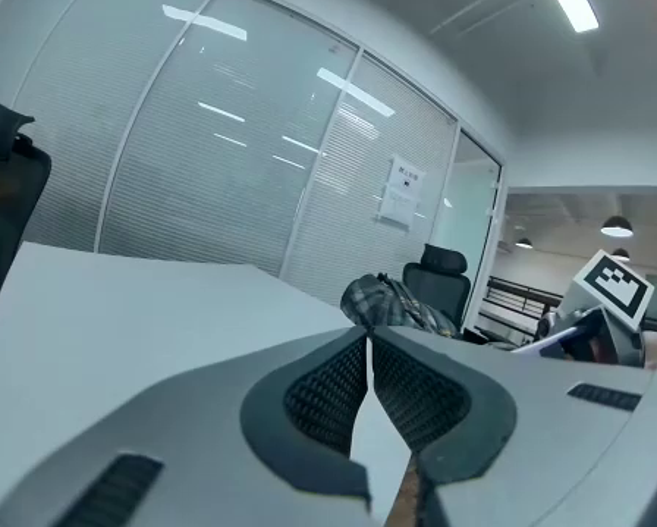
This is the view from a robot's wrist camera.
Could you estimate how much farther pixel column 310, row 213 is from the camera than the umbrella at column 390, row 303 in metres? Number only. Answer: 1.11
What's the camera's distance to pixel column 272, row 118 in metres? Number only. Answer: 1.07
Estimate how far from the lens pixel column 207, row 284 is. (in metres) Number only. Answer: 0.76
Find the distance between pixel column 518, row 63 and the camera. (in metres) Number only. Answer: 1.29
How far does the umbrella at column 390, row 303 sit from pixel column 207, row 284 in metres? Number only. Answer: 0.75
If I'm looking through this camera, how far away is pixel column 317, row 229 in metres? Number only. Answer: 1.33
What's the range from the camera to pixel column 373, row 185 in metres? Number only. Answer: 1.37
what depth is pixel column 252, row 231 at
(in metres) Number only. Answer: 1.21
